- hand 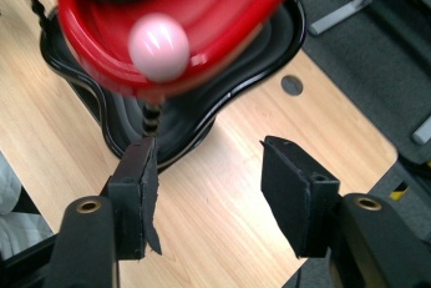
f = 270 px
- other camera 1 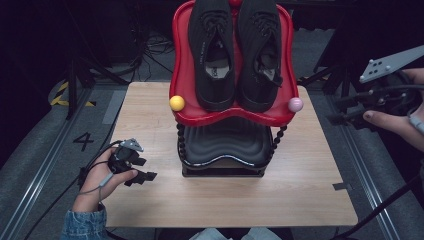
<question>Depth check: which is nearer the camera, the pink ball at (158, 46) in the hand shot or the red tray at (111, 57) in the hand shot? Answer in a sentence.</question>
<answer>Between the pink ball at (158, 46) in the hand shot and the red tray at (111, 57) in the hand shot, the one more in the foreground is the pink ball.</answer>
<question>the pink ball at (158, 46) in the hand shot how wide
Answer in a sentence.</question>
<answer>For the pink ball at (158, 46) in the hand shot, the width is 3.0 cm.</answer>
